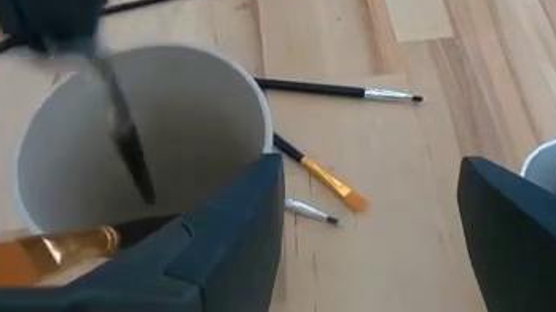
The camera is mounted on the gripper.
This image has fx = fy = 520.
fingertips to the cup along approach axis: 11 cm
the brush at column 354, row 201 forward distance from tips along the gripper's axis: 16 cm
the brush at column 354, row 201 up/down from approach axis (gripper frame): 9 cm down
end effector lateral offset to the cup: 7 cm left
